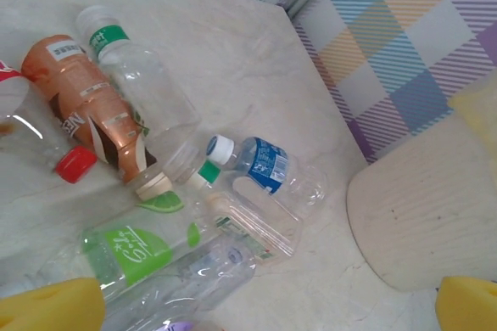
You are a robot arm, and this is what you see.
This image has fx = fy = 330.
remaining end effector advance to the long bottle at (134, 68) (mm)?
281 mm
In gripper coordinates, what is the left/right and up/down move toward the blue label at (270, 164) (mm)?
Right: 4 mm, down: 89 mm
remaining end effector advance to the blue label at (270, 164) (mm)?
276 mm
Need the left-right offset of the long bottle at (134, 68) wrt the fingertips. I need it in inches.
Left: 5.3 in
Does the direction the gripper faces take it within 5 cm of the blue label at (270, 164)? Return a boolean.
False
